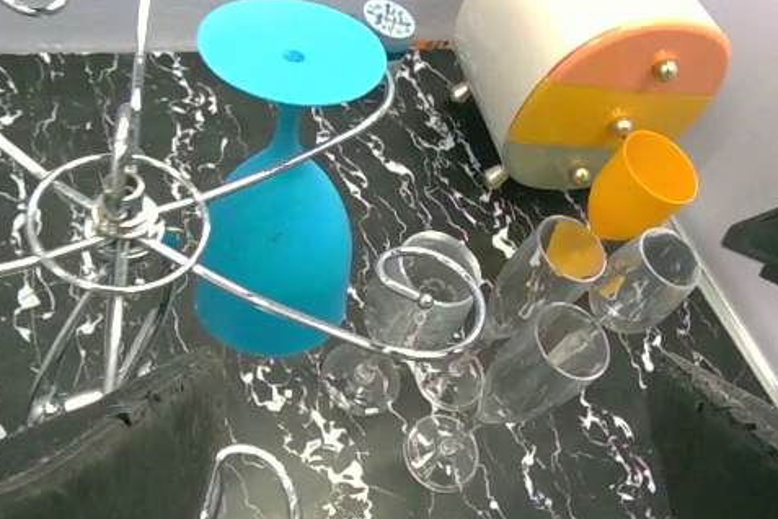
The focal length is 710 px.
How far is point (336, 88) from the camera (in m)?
0.272
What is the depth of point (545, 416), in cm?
65.4
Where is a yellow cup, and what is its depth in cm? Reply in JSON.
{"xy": [648, 180], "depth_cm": 67.4}
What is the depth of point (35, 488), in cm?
8.0
